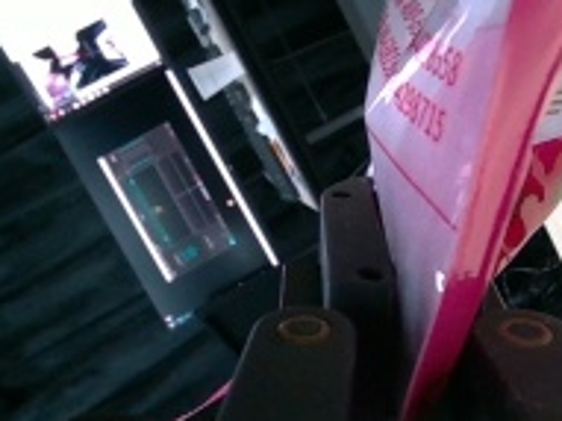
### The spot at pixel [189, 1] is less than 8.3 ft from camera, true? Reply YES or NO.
YES

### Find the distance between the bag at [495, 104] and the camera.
0.2 ft

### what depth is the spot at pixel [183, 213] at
6.2 ft

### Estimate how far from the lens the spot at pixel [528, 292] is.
6.3 ft

